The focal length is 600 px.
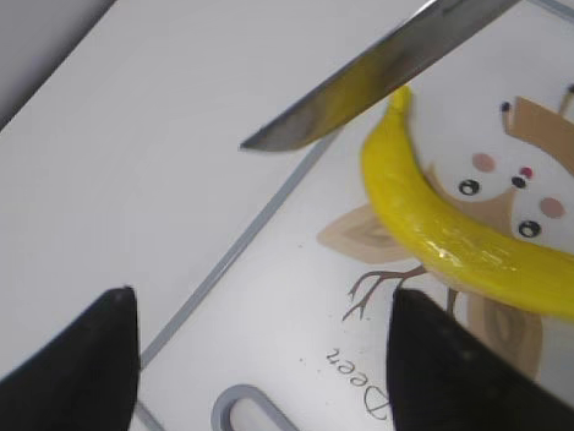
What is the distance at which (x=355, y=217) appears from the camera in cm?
36.9

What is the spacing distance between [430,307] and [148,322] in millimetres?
302

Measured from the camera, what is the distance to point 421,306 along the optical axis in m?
0.120

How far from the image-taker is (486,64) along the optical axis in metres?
0.364

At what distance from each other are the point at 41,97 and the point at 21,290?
0.145 meters

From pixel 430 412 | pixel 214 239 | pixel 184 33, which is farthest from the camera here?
pixel 184 33

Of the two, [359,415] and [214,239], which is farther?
[214,239]

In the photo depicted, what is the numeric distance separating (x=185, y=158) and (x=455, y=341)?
324mm

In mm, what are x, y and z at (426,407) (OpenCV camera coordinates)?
(26, 36, 119)

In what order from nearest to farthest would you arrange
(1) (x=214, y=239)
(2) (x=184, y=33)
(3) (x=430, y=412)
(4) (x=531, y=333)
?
1. (3) (x=430, y=412)
2. (4) (x=531, y=333)
3. (1) (x=214, y=239)
4. (2) (x=184, y=33)

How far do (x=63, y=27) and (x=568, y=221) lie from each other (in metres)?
0.376

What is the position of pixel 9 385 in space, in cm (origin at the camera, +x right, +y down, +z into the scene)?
(-3.8, 2.3, 8.3)

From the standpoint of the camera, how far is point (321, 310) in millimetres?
365

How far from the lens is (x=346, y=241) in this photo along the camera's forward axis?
0.367 m

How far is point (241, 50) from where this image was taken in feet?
1.349

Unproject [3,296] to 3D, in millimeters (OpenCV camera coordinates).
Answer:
(-202, 58, 424)

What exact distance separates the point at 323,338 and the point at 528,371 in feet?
0.904

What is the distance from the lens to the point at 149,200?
409mm

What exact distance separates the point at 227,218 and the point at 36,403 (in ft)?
1.004

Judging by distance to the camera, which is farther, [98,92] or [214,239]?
[98,92]

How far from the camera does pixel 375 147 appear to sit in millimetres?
342

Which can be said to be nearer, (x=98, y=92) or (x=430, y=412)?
(x=430, y=412)

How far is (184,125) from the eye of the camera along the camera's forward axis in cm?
41.2
